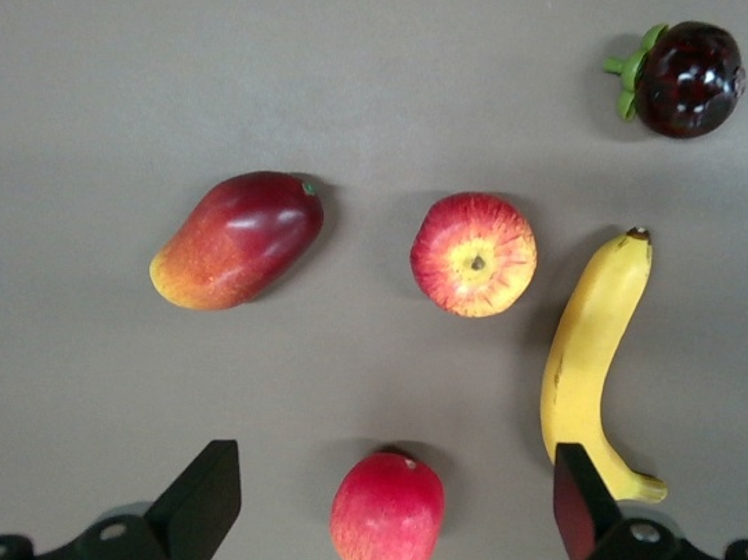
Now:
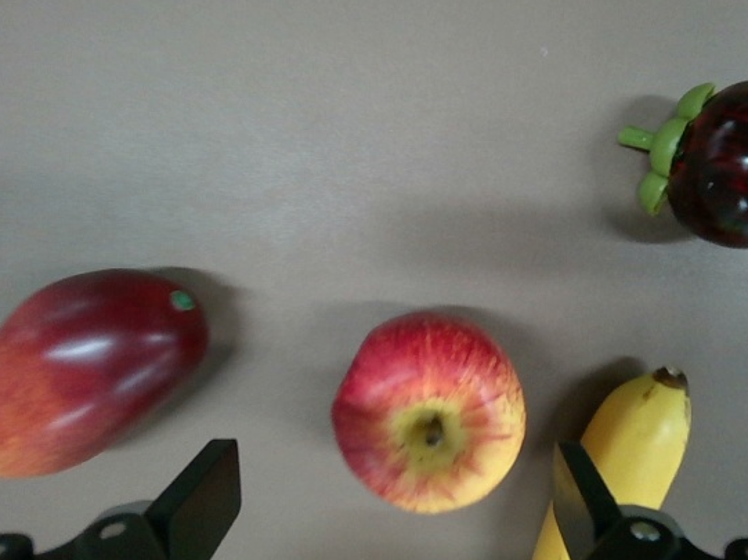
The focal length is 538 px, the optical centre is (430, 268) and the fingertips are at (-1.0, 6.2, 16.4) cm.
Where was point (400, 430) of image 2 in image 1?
[456, 261]
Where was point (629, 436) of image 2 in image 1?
[609, 271]
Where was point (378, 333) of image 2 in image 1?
[440, 202]
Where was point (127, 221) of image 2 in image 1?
[260, 142]
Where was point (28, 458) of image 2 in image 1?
[219, 291]
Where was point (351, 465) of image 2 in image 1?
[425, 285]
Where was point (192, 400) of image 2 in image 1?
[311, 264]
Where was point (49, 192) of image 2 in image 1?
[205, 124]
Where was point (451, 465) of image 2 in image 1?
[489, 280]
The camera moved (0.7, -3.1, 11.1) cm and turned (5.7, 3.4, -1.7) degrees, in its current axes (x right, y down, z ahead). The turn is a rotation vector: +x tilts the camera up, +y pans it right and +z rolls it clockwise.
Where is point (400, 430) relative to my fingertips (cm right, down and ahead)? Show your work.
In image 1: (456, 261)
Lens distortion: small
With the camera's turn undone = (456, 261) rotated by (-5.7, -3.4, 1.7) degrees = (423, 315)
Shift in y = 315 - 430 = -115 px
Pixels from centre = 315 - 268 = 47 px
Depth = (focal length * move down - pixels from centre * move ahead) / shift = (538 * (-3.1) - 47 * 11.1) / (-115) = (-1667.8 - 521.7) / (-115) = -2189.5 / (-115) = 19.0 cm
Right of the camera = (x - centre x) * depth / focal length = (400 - 430) * 19.0 / 538 = -1.1 cm
Down from the camera = (y - centre y) * depth / focal length = (430 - 268) * 19.0 / 538 = 5.7 cm
Offset = (right, down, depth) - fingertips = (-1.1, 5.7, 19.0) - (-1.0, 6.2, 16.4) = (-0.1, -0.5, 2.6) cm
Between the fingers? no
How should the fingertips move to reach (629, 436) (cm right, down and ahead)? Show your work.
In image 1: (609, 271)
Lens distortion: small
With the camera's turn undone = (609, 271) rotated by (-5.7, -3.4, 1.7) degrees = (574, 329)
Shift in y = 329 - 436 = -107 px
Pixels from centre = 329 - 268 = 61 px
Depth = (focal length * move down - pixels from centre * move ahead) / shift = (538 * (-3.1) - 61 * 11.1) / (-107) = (-1667.8 - 677.1) / (-107) = -2344.9 / (-107) = 21.9 cm
Right of the camera = (x - centre x) * depth / focal length = (629 - 430) * 21.9 / 538 = 8.1 cm
Down from the camera = (y - centre y) * depth / focal length = (436 - 268) * 21.9 / 538 = 6.8 cm
Offset = (right, down, depth) - fingertips = (8.1, 6.8, 21.9) - (-1.0, 6.2, 16.4) = (9.1, 0.6, 5.5) cm
Between the fingers? no
